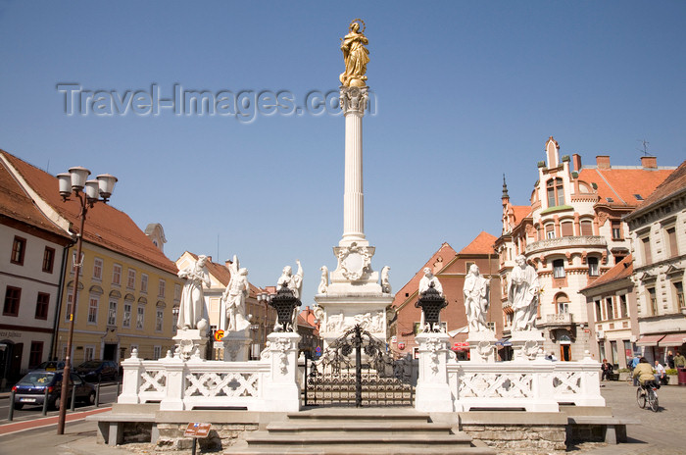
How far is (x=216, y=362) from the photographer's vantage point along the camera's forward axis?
37.7 ft

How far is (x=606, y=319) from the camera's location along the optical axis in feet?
130

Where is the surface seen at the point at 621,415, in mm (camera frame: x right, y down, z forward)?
(8539, 5748, 16188)

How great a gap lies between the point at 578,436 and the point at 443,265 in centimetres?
5535

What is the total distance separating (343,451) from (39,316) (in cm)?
2744

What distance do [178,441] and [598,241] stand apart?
4160cm

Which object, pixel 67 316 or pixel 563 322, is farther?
pixel 563 322

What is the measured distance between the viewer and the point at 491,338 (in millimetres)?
15820

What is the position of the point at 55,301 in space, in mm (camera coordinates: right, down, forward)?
(-17448, 4488, 32062)

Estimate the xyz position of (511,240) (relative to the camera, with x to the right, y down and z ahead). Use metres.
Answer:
(17.24, 1.36, 54.22)

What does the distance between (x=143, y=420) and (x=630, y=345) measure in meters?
34.9

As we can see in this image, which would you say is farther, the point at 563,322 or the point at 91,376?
the point at 563,322

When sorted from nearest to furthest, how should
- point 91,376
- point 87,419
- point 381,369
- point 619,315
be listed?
point 87,419
point 381,369
point 91,376
point 619,315

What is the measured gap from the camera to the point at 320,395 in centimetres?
1355

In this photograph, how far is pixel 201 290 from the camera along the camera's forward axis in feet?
47.3

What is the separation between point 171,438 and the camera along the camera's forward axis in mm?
11055

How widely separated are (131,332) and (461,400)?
34.0 m

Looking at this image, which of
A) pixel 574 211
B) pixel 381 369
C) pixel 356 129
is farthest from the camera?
pixel 574 211

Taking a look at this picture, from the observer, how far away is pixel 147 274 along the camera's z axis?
43250mm

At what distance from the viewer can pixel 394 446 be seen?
9.70 meters

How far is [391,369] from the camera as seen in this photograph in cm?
1866

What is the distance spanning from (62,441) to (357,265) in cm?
1195

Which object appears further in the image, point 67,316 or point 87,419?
point 67,316
